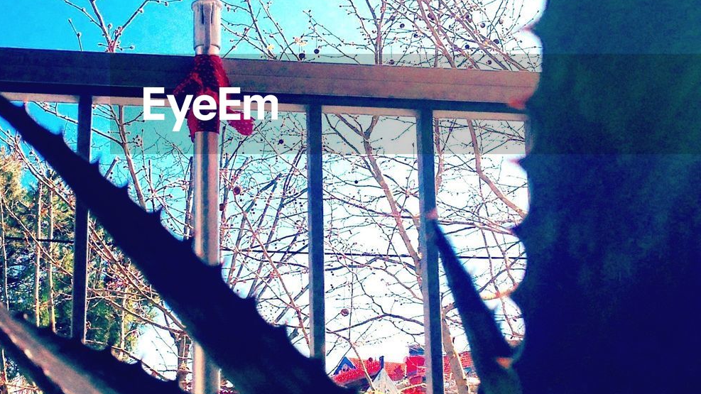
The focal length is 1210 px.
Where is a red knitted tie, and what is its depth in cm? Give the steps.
Location: (211, 86)
Opposite edges: (195, 55), (217, 130)
Size in pixels = √((217 - 195)² + (130 - 55)²) = 78 px
Physical size ≈ 13.2 cm
Depth = focal length · physical size / size in pixels = 1210 · 13.2 / 78 = 204.8 cm
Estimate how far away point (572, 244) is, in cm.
102.6
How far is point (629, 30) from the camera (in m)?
1.03
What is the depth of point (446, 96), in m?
2.15
